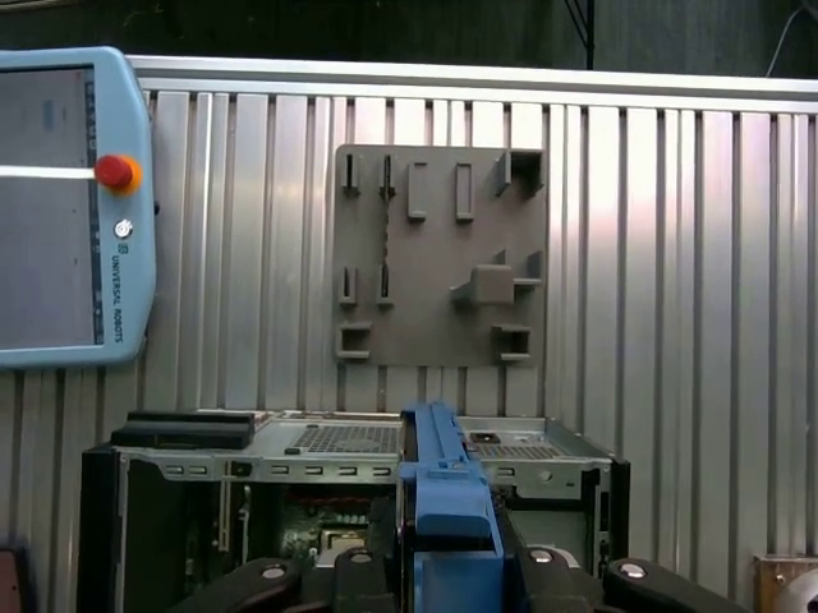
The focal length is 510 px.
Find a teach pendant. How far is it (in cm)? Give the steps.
Location: (64, 206)
Endpoints: (78, 49), (78, 364)
Apparent size = 364 - 49 = 315 px
Physical size ≈ 29.0 cm
Distance = focal length * physical size / apparent size = 510 * 29.0 / 315 = 47.0 cm
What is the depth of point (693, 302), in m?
0.511
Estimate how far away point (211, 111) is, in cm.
50.3
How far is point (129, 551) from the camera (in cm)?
33.6
